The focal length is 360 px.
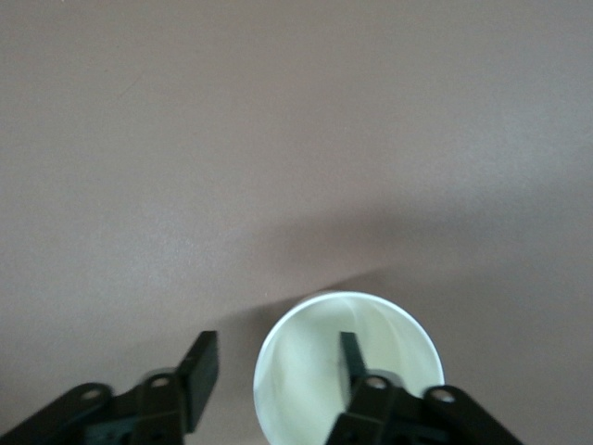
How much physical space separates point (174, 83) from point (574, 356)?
0.311m

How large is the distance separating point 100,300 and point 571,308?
30.0 centimetres

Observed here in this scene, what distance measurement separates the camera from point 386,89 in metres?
0.234

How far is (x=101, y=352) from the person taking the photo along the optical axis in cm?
22.1

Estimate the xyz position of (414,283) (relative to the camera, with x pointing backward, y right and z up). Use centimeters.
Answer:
(-22.8, 7.3, -3.6)

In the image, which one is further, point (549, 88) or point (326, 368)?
point (549, 88)

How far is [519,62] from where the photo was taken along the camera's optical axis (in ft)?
0.777

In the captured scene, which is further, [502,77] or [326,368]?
[502,77]

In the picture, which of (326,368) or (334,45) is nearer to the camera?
(326,368)

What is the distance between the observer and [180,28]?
23.2 centimetres

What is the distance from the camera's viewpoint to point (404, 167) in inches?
9.11

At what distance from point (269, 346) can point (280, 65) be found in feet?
0.572

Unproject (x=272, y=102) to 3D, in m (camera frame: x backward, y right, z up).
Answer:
(-0.231, -0.017, 0.080)

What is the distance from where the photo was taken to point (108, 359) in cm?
22.1

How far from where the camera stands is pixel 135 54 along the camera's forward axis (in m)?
0.231

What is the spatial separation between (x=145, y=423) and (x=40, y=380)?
184mm

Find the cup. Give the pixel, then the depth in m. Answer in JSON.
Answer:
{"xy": [309, 372], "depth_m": 0.210}

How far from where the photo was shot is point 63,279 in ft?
0.731
